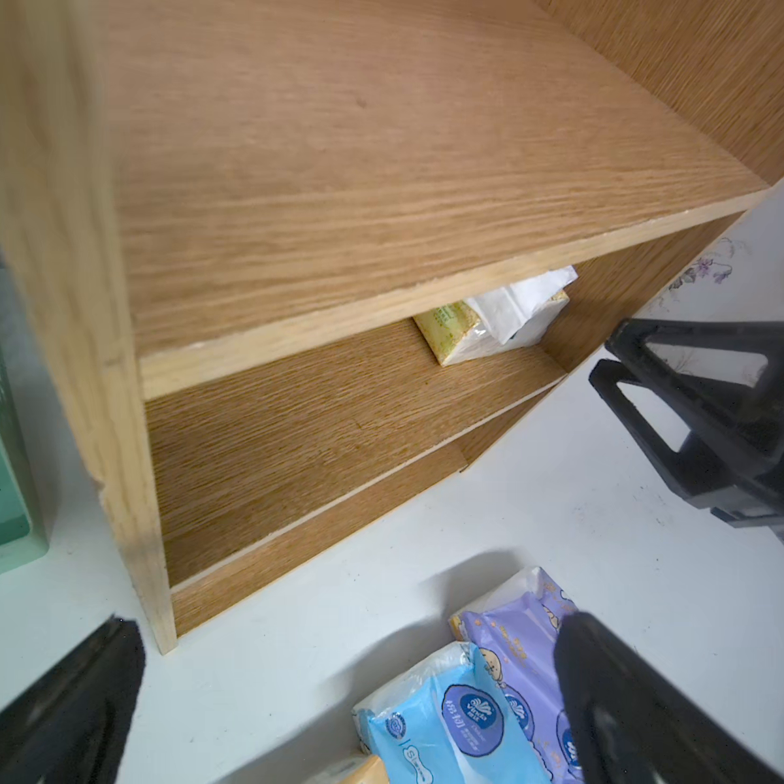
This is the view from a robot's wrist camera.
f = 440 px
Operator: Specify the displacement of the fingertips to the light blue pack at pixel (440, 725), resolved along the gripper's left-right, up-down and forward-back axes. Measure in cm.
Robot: Should be 6.1 cm right, 24.6 cm down and 11.0 cm forward.
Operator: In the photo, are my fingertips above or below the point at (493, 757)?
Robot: In the photo, the fingertips are above the point at (493, 757).
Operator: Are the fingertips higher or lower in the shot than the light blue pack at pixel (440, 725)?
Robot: The fingertips are higher in the shot.
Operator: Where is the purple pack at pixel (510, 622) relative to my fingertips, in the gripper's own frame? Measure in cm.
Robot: The hand-frame displacement from the fingertips to the purple pack at pixel (510, 622) is 12.5 cm right, 22.5 cm down and 17.0 cm forward.
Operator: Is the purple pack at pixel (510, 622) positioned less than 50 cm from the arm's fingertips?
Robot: yep
